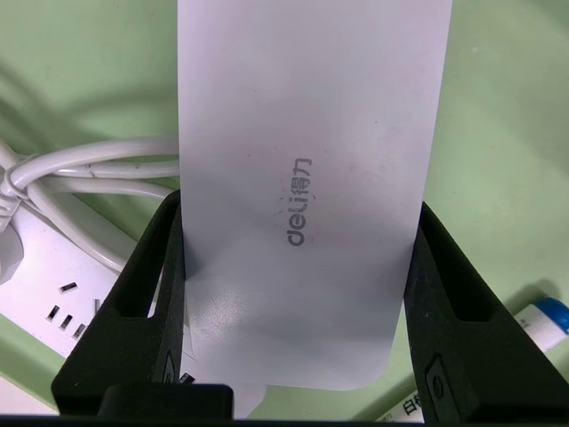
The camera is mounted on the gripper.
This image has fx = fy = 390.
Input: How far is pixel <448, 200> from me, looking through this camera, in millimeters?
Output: approx. 162mm
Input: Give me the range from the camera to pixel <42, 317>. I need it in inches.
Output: approx. 5.8in
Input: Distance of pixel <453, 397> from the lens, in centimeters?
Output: approx. 7.5cm
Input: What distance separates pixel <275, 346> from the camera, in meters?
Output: approx. 0.117m
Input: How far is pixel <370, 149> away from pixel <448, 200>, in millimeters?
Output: approx. 80mm
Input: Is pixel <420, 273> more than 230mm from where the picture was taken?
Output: no
